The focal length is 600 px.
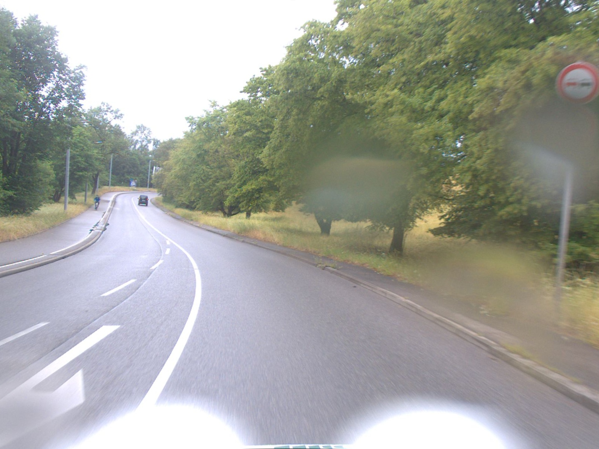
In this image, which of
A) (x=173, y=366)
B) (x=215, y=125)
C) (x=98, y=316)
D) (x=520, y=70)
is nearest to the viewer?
(x=173, y=366)

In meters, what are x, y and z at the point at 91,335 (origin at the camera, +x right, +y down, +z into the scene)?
(-2.74, 1.40, 7.93)

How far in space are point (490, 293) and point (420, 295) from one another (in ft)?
5.25

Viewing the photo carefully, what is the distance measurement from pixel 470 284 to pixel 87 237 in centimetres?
2478

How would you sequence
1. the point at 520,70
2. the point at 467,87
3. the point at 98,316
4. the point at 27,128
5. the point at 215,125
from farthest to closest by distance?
the point at 215,125
the point at 27,128
the point at 467,87
the point at 520,70
the point at 98,316

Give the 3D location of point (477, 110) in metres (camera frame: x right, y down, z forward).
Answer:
(3.68, -2.25, 12.53)

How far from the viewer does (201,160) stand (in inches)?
2702

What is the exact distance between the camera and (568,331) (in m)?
8.17

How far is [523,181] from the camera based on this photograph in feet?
38.9

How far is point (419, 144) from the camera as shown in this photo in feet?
45.3

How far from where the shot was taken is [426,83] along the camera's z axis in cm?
1661

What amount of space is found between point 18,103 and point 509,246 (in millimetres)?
32072

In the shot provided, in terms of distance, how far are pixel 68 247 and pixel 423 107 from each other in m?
16.0

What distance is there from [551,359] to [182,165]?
6449 cm

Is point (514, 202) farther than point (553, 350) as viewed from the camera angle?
Yes

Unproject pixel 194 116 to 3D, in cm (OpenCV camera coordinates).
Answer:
(-1245, -1223, 7146)

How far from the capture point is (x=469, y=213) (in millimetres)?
18166

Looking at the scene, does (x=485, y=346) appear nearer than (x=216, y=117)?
Yes

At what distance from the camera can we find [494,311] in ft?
32.9

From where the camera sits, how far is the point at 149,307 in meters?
10.5

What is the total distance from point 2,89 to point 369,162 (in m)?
23.6

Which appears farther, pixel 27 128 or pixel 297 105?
pixel 27 128

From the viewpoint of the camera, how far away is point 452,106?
1468 centimetres
